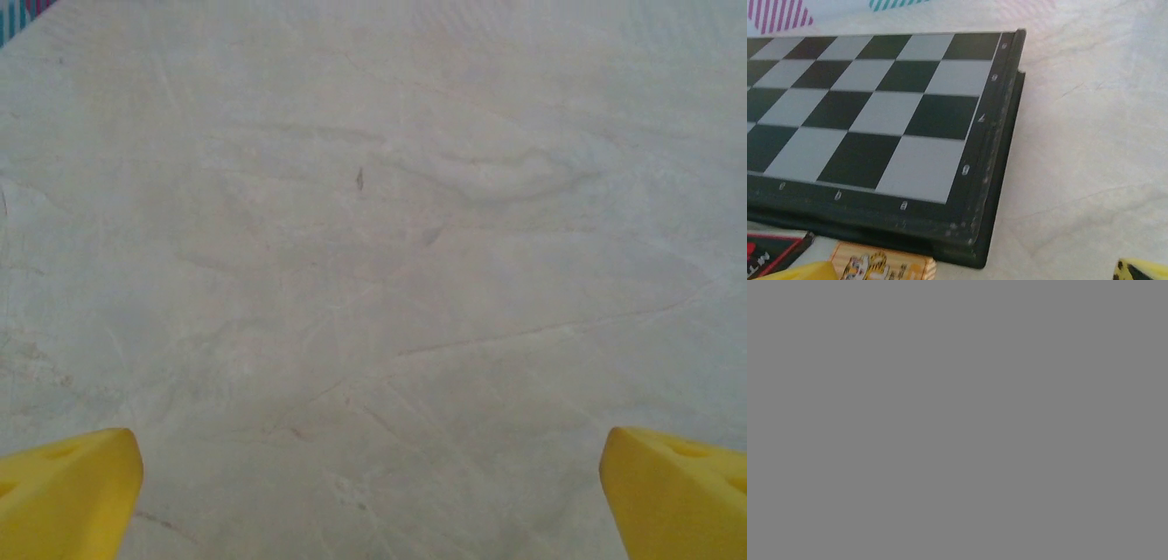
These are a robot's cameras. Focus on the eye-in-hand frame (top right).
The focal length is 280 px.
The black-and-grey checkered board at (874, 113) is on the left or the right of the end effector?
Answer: The black-and-grey checkered board at (874, 113)? left.
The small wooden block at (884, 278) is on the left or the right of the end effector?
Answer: The small wooden block at (884, 278)? left.
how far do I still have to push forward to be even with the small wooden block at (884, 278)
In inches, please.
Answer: Looks like 1.5in.
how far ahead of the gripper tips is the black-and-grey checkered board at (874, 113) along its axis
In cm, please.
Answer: That'd be 11.6cm.
